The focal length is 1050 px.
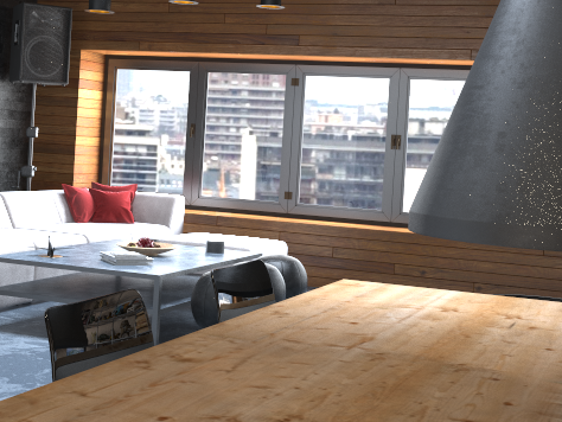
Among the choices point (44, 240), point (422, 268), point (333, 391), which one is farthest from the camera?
point (422, 268)

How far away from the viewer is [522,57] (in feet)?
14.1

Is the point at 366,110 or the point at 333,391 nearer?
the point at 333,391

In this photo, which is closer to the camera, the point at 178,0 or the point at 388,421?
the point at 388,421

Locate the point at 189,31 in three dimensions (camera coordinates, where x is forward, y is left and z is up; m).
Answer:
(9.27, 0.82, 1.60)

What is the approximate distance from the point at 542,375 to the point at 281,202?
23.6ft

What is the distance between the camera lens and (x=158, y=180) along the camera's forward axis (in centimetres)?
995

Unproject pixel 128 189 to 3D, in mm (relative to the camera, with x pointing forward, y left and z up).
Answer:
(9237, 1342, 195)

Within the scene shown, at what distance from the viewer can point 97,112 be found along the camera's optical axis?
10036mm

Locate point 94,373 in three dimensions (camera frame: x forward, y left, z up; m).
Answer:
(2.09, 0.37, -0.32)

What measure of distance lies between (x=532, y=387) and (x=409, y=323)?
0.74 meters

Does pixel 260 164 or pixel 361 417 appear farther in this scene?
pixel 260 164

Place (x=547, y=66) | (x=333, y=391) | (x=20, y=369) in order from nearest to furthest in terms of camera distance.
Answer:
(x=333, y=391), (x=547, y=66), (x=20, y=369)

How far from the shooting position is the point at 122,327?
2.49 meters

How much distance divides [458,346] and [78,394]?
1.07 m

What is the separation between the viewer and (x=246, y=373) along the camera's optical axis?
218 cm

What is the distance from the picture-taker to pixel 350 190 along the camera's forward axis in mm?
9314

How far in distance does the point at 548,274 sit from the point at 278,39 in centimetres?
297

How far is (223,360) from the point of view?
229 centimetres

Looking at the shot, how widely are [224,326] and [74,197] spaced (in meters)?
6.29

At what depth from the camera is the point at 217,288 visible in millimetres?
3018

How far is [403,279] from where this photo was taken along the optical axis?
8.71 m

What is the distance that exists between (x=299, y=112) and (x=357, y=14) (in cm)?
112
